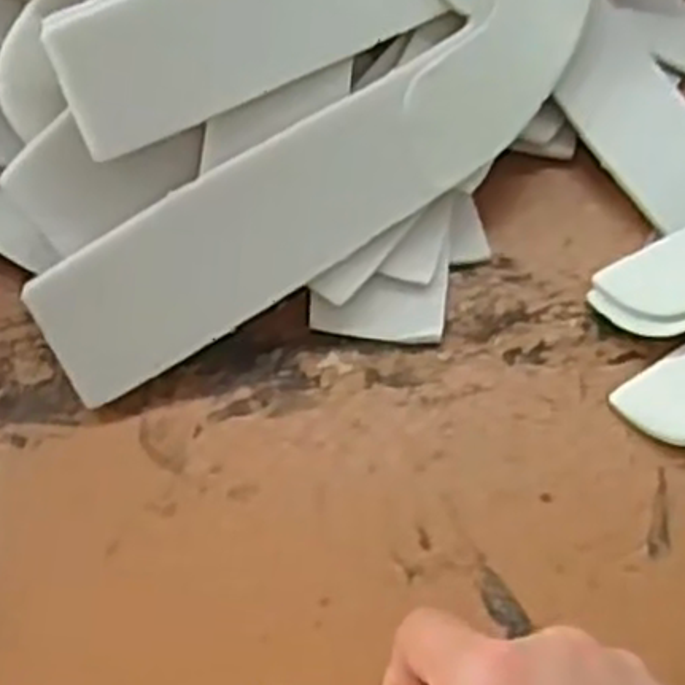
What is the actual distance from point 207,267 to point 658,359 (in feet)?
0.617

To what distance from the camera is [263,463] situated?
0.433 m

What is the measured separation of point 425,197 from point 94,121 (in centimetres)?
14.0

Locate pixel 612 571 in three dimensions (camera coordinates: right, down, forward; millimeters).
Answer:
(98, 83, 408)

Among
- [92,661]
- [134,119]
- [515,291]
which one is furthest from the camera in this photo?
[515,291]

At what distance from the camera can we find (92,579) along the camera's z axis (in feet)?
1.328

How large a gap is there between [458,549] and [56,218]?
0.201 m

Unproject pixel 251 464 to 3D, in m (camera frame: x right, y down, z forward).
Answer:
(-0.035, 0.047, 0.433)

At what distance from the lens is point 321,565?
1.343 ft

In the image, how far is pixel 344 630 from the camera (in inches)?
15.58

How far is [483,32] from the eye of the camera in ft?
1.588

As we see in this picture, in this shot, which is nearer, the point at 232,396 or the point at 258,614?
the point at 258,614

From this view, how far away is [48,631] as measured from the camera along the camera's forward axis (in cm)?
39.6

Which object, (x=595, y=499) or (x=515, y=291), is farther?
(x=515, y=291)

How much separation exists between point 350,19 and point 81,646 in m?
0.273

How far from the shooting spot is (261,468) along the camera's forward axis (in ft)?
1.417

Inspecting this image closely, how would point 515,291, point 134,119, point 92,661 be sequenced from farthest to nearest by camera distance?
point 515,291 → point 134,119 → point 92,661

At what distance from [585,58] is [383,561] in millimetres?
265

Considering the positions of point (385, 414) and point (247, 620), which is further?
point (385, 414)

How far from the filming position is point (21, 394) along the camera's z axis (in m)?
0.452

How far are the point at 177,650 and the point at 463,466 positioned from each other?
12.6cm

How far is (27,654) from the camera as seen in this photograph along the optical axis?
1.286 feet

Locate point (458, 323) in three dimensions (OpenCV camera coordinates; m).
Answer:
(0.049, -0.008, 0.469)
